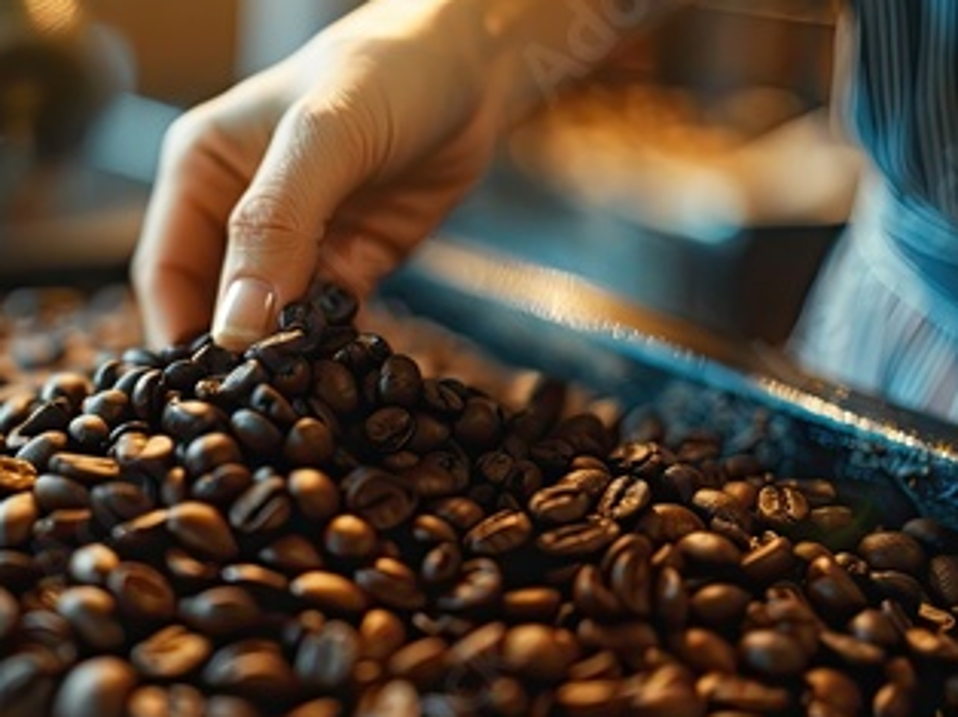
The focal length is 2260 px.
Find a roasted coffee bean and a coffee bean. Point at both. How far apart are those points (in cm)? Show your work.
Roasted coffee bean: pixel (251, 672), depth ≈ 25.4 cm
Coffee bean: pixel (13, 700), depth ≈ 25.2 cm
Difference in the image plane ≈ 2.7 cm
Depth difference = 25.4 − 25.2 = 0.2 cm
Total distance = √(difference in the image plane² + depth difference²) = √(2.7² + 0.2²) = 2.7 cm
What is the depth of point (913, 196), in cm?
35.0
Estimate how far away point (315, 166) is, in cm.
33.3
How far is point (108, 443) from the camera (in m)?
0.29
